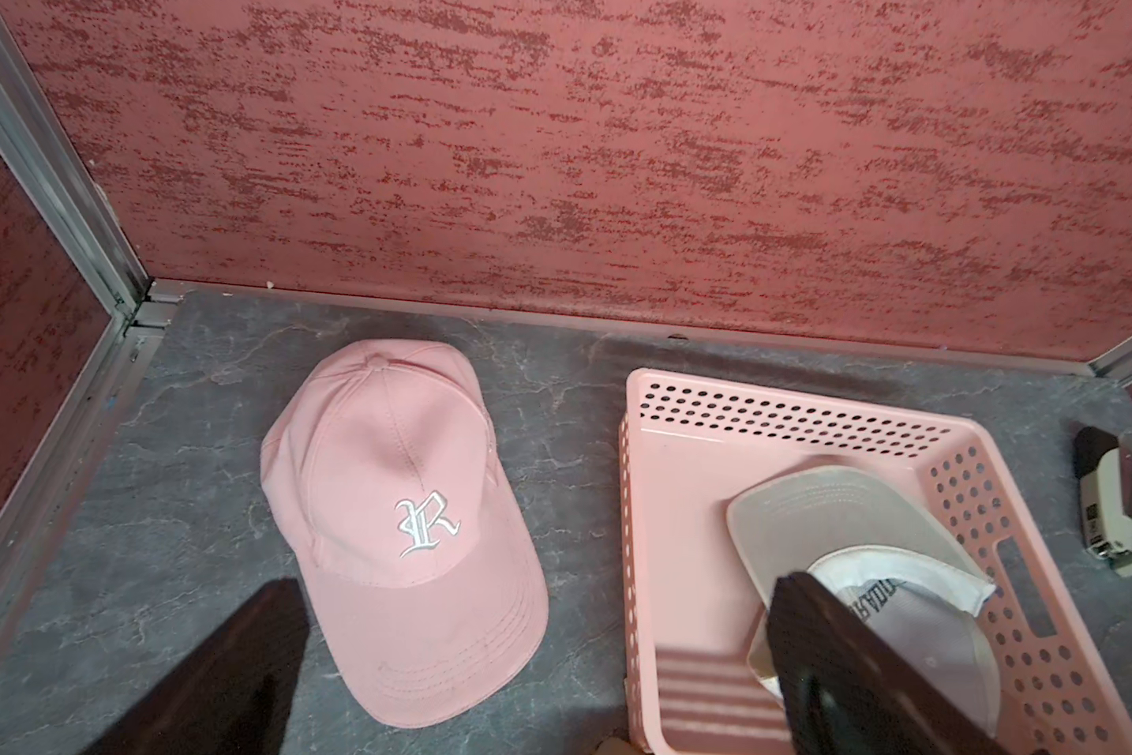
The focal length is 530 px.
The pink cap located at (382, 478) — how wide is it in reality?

Approx. 16.5 centimetres.

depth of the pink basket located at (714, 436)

Approx. 52.2 centimetres.

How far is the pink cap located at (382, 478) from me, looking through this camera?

Approx. 35.9 centimetres.

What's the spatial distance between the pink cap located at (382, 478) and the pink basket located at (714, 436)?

Approx. 32.2 centimetres.

